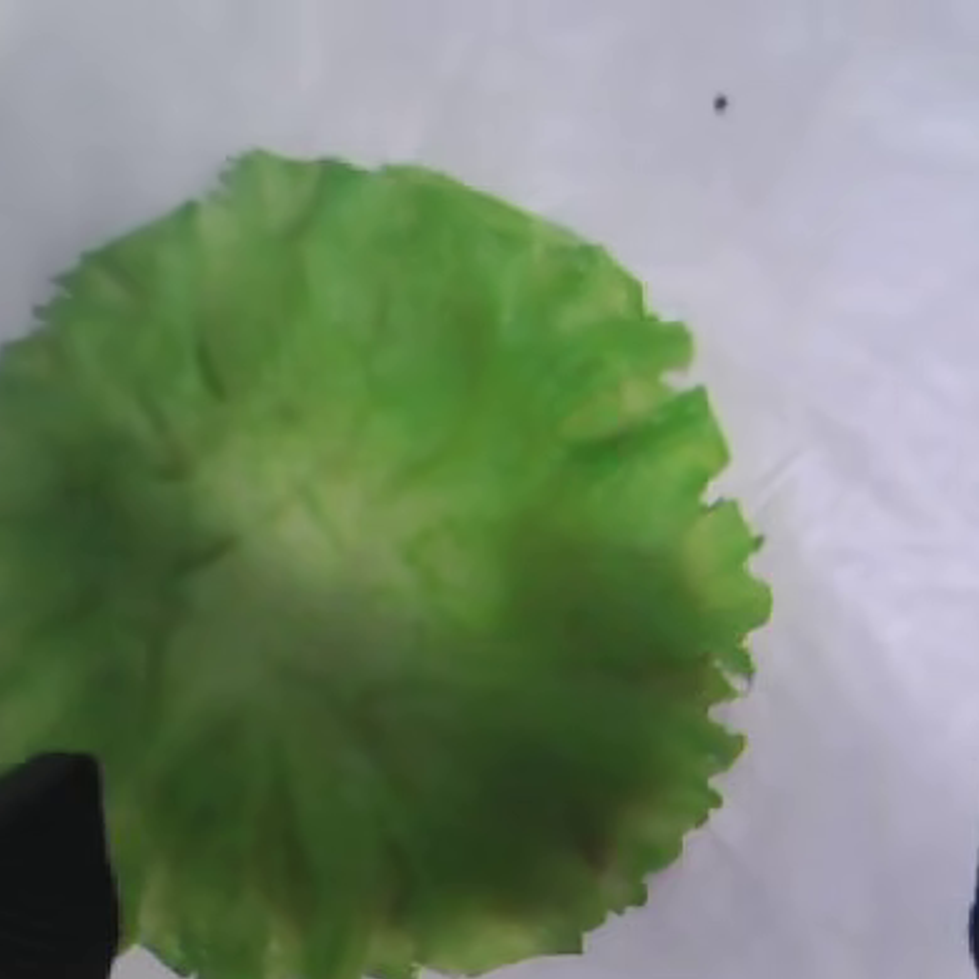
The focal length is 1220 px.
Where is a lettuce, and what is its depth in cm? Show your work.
Location: (347, 566)
Edge pixels: (81, 259), (633, 906)
Size in the image = √((633 − 81)² + (906 − 259)²) = 850 px
Real size ≈ 12.6 cm
Distance from the camera = focal length × real size ÷ size in the image = 1220 × 12.6 ÷ 850 = 18.1 cm
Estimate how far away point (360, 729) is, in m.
0.17
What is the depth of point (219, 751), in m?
0.17
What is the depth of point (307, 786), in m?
0.17
